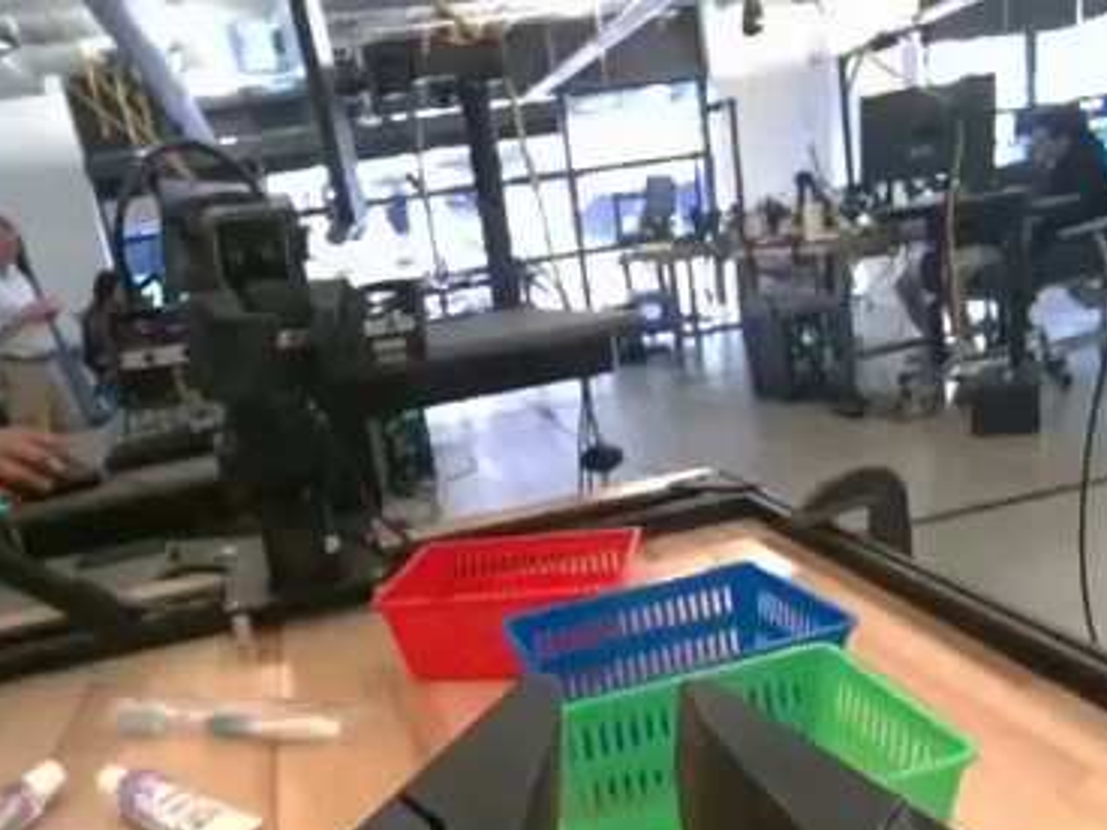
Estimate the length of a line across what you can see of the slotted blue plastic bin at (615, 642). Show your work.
Actual size ≈ 15.9 cm
Edges: (520, 659), (818, 598)
Apparent size = √((818 - 520)² + (659 - 598)²) = 304 px
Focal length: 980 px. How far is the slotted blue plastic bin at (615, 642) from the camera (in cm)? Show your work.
Distance from the camera = focal length × actual size / apparent size = 980 × 15.9 / 304 = 51.3 cm
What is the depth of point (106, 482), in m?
1.048
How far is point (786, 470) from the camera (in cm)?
397.5
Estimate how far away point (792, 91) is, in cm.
467.2
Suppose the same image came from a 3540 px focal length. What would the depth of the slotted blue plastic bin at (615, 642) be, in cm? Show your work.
Distance from the camera = focal length × actual size / apparent size = 3540 × 15.9 / 304 = 185.2 cm
